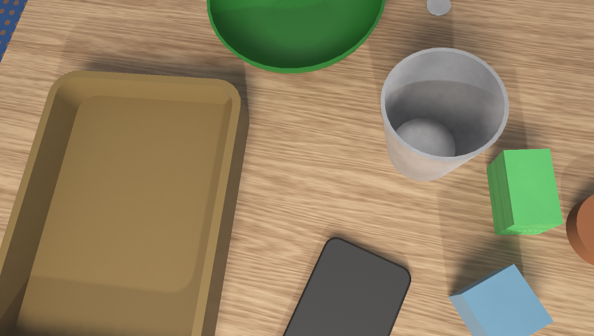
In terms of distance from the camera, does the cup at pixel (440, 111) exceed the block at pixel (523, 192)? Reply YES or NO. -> YES
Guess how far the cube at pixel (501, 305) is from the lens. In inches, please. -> about 13.1 in
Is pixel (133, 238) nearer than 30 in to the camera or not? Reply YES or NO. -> YES
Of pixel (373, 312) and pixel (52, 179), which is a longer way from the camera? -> pixel (52, 179)
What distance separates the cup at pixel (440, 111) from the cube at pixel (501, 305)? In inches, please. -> about 6.6 in
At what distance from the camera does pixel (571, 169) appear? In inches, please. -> about 15.9 in
